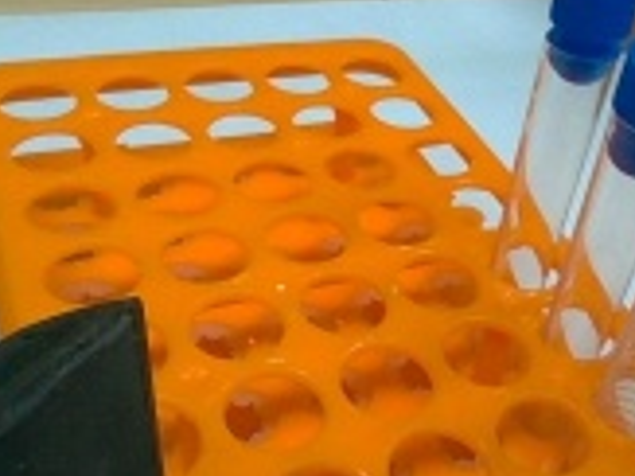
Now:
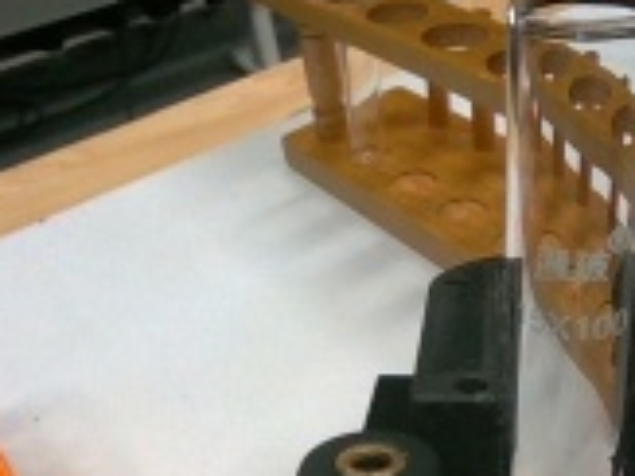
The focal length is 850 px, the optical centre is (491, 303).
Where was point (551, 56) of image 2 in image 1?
moved
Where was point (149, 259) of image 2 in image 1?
[485, 59]
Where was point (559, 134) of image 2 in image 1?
moved
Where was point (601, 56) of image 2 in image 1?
moved
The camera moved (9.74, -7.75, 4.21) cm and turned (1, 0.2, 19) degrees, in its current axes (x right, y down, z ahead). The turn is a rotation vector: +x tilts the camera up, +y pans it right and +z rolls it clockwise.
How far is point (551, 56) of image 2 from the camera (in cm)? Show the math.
Same point in image 1: it moved, so can't triangulate
Estimated depth ~ 6.5 cm
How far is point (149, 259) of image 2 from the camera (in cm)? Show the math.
Same point in image 1: (485, 59)
Lens distortion: small
Without the rotation = (485, 59) rotated by (-1, -0.2, -19) degrees = (406, 90)
Shift in x = 406 - 149 = 257 px
Pixels from centre = 406 - 491 = -85 px
Depth = (focal length * move right - pixels from centre * move ahead) / shift = (850 * 9.74 - (-85) * 4.21) / 257 = (8279 - (-357.85)) / 257 = 8636.85 / 257 = 33.6 cm
